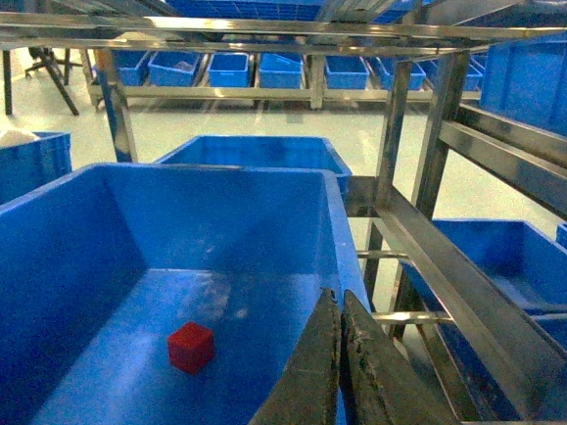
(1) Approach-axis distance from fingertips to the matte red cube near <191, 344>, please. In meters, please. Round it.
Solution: 0.21 m.
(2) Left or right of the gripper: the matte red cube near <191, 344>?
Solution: Left.
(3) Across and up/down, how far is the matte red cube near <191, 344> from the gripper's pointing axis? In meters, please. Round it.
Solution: 0.13 m to the left / 0.25 m down.
